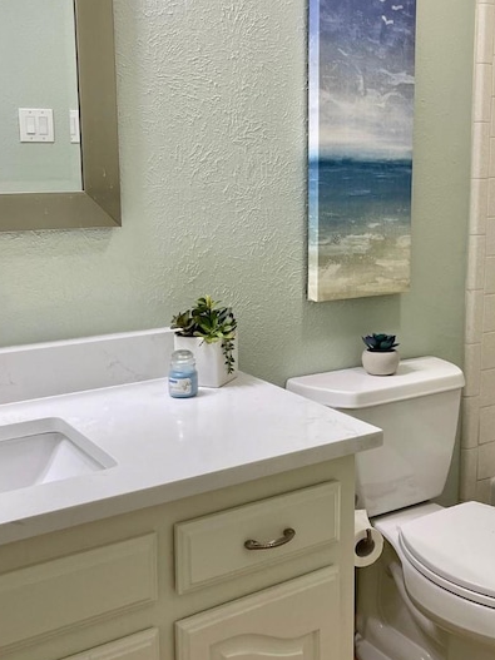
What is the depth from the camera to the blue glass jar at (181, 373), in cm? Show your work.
Opposite edges: (183, 349), (183, 399)
Physical span across the line of sight ~ 9.7 cm
Span in the image = 399 - 349 = 50 px
Focal length ~ 790 px
Distance = focal length * physical span / span in the image = 790 * 9.7 / 50 = 153.3 cm
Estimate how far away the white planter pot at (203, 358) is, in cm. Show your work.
Opposite edges: (173, 348), (237, 348)
Physical span across the line of sight ~ 13.0 cm
Span in the image = 237 - 173 = 64 px
Distance = focal length * physical span / span in the image = 790 * 13.0 / 64 = 160.5 cm
